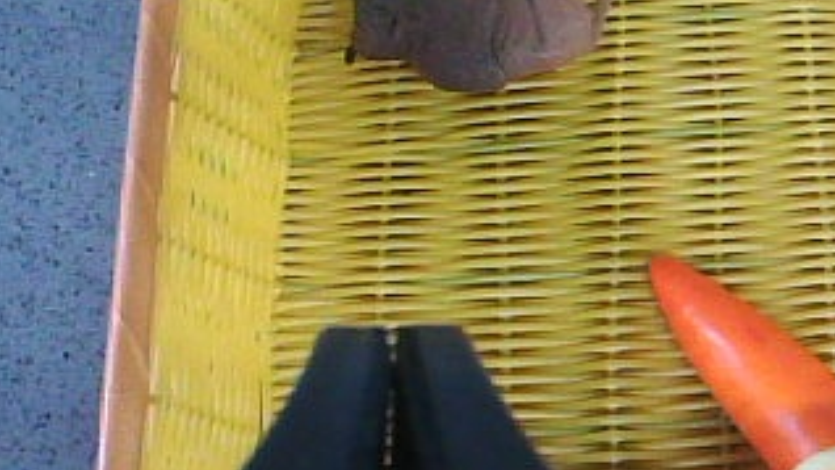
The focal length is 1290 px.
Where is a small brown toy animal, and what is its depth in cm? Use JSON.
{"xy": [471, 30], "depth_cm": 43.4}
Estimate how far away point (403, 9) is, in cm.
43.6
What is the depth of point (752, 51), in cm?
44.9
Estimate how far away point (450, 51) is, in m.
0.434
